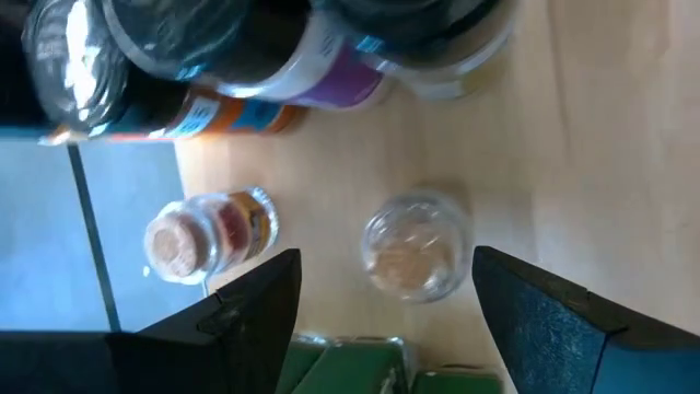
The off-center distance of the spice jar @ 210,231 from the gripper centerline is 7cm left.
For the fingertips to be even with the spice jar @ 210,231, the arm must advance 5cm.
